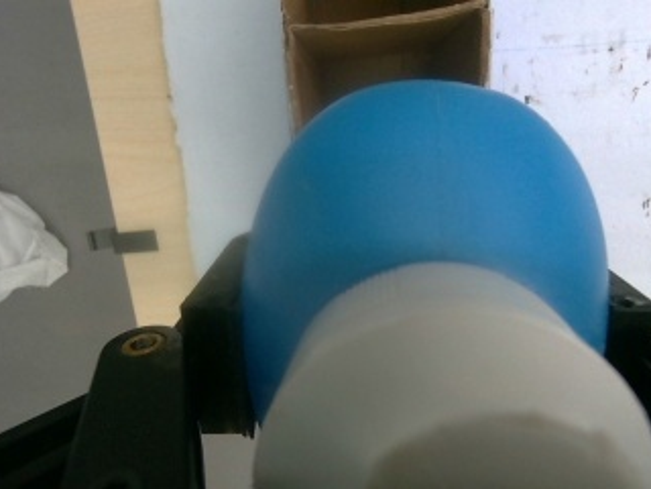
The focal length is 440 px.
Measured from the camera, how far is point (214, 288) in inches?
3.77

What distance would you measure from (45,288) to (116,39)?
1010 mm

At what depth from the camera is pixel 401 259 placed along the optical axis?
0.243 ft

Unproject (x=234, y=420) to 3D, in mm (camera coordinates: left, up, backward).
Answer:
(19, -37, -94)

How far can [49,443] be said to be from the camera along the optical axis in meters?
0.079

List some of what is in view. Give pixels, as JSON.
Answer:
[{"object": "white cap", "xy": [452, 392]}]

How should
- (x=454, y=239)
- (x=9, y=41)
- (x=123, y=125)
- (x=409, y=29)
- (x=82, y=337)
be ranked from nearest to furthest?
(x=454, y=239) → (x=409, y=29) → (x=123, y=125) → (x=9, y=41) → (x=82, y=337)

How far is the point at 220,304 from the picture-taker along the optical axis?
8.9 centimetres

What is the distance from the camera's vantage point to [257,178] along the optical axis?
40.4cm

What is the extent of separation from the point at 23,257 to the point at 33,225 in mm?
90

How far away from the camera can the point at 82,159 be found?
110.3 centimetres

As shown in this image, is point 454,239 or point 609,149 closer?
point 454,239

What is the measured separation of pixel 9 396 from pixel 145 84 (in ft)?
4.154

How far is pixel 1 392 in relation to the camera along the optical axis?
1.276 meters

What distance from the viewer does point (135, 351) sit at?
0.083 meters

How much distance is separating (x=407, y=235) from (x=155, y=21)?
39.4cm

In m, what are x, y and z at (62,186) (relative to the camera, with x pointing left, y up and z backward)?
(0.648, 0.143, -1.122)

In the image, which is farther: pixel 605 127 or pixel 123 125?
pixel 123 125
